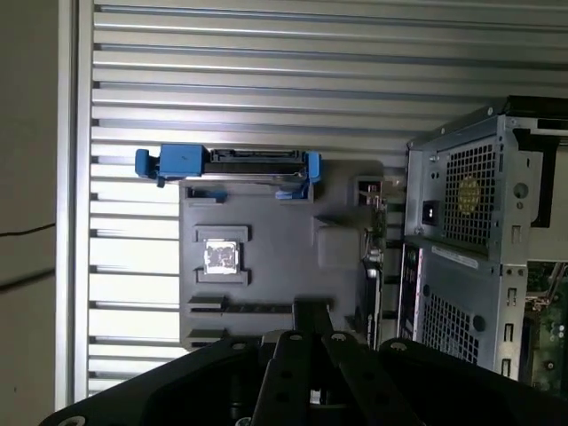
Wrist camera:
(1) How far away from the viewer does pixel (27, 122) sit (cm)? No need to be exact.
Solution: 118 cm, roughly.
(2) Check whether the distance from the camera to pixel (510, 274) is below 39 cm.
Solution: Yes
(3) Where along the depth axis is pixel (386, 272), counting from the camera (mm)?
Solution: Roughly 382 mm from the viewpoint.
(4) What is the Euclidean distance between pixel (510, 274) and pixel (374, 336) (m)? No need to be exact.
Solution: They're about 0.13 m apart.
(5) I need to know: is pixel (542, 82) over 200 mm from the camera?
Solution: Yes
